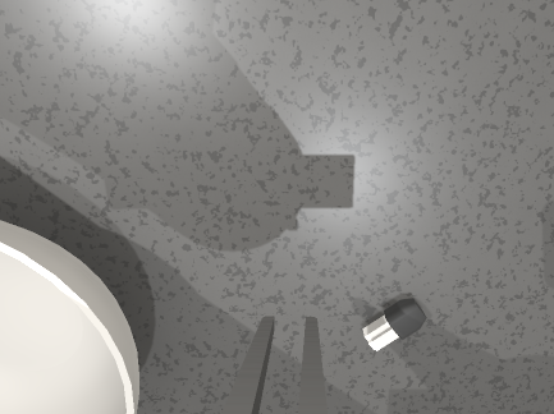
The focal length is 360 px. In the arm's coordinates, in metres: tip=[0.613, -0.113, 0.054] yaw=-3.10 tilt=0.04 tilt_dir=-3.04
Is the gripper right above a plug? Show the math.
Plug: pixel (395, 323)
Spot straight below the gripper: (295, 247)
Error right in the picture: about 0.051 m
Error up in the picture: about -0.038 m
Picture right, in the arm's axes = (cos(yaw), sin(yaw)) = (cos(-3.10), sin(-3.10)) = (-0.999, -0.042)
Picture up, in the arm's axes = (-sin(yaw), cos(yaw)) = (0.042, -0.999)
Move = error right * picture right + error up * picture up = 0.051 * (-0.999, -0.042) + (-0.038) * (0.042, -0.999) = (-0.053, 0.036) m
New position = tip + move = (0.613, -0.113) + (-0.053, 0.036) = (0.560, -0.077) m
Length of the move = sqrt((-0.053)^2 + 0.036^2) = 0.064 m
Lined up (within 0.02 m)? 0.064 >= 0.02, so no
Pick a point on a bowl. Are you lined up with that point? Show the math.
Bowl: pixel (40, 377)
Spot straight below the gripper: (295, 247)
Error right in the picture: about -0.136 m
Error up in the picture: about -0.073 m
Picture right, in the arm's axes = (cos(yaw), sin(yaw)) = (cos(-3.10), sin(-3.10)) = (-0.999, -0.042)
Picture up, in the arm's axes = (-sin(yaw), cos(yaw)) = (0.042, -0.999)
Move = error right * picture right + error up * picture up = -0.136 * (-0.999, -0.042) + (-0.073) * (0.042, -0.999) = (0.133, 0.079) m
New position = tip + move = (0.613, -0.113) + (0.133, 0.079) = (0.746, -0.034) m
Length of the move = sqrt(0.133^2 + 0.079^2) = 0.155 m
Lined up (within 0.02 m)? 0.155 >= 0.02, so no
